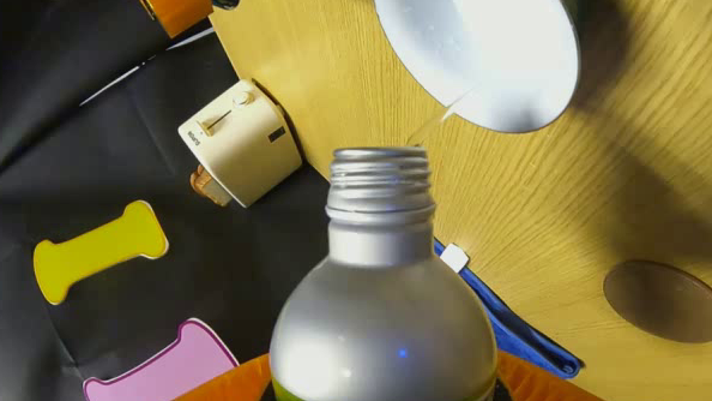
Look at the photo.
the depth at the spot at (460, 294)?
9.2 centimetres

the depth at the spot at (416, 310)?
8.4 centimetres

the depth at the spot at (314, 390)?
8.0 centimetres

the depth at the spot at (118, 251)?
56.0 centimetres

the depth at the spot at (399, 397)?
7.4 centimetres

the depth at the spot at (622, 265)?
20.0 centimetres

